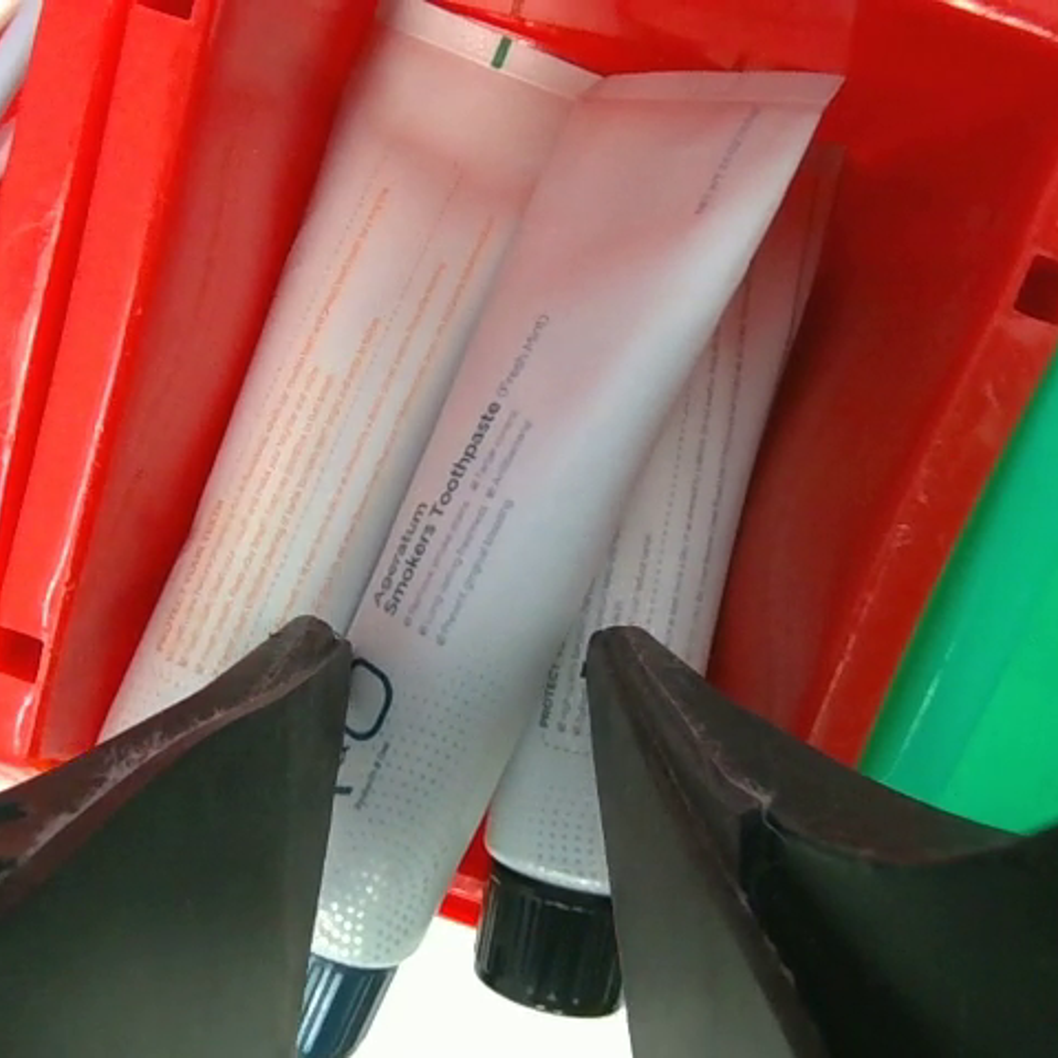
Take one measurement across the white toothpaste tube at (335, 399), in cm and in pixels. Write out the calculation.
Physical size ~ 3.2 cm
Edges: (254, 363), (424, 440)
Size in pixels = sqrt((424 - 254)**2 + (440 - 363)**2) = 187 px
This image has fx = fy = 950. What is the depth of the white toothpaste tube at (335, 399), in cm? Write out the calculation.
Distance = focal length * physical size / size in pixels = 950 * 3.2 / 187 = 16.3 cm
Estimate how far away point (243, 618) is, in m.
0.151
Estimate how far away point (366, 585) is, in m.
0.158
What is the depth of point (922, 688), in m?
0.127
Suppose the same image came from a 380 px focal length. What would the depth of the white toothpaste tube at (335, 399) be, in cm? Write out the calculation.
Distance = focal length * physical size / size in pixels = 380 * 3.2 / 187 = 6.5 cm
